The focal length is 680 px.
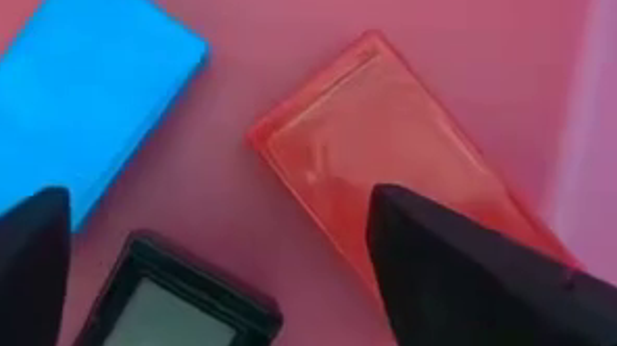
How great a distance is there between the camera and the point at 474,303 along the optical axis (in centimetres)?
8.4

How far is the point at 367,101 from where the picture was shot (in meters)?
0.141

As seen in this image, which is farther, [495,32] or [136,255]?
[495,32]

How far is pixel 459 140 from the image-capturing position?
14.4 cm

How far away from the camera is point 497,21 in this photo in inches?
6.33

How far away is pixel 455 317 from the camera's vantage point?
0.089 metres

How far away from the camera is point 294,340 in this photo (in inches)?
6.15

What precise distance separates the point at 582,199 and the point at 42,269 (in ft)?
0.398

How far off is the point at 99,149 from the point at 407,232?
0.064 metres

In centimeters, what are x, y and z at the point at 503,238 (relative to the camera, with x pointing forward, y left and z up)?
(9.2, -2.3, -0.8)

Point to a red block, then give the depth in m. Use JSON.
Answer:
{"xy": [397, 155], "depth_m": 0.142}

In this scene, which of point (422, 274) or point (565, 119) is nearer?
point (422, 274)

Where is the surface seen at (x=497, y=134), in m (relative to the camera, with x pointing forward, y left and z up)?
(0.161, -0.040, 0.009)

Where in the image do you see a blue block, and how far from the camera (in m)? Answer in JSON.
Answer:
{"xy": [59, 92], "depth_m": 0.130}

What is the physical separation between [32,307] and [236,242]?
7.5 centimetres

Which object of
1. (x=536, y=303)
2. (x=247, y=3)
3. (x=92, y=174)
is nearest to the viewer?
(x=536, y=303)

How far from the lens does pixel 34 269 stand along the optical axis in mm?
81

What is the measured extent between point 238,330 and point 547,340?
7.8 centimetres

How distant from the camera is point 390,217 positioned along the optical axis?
104 mm
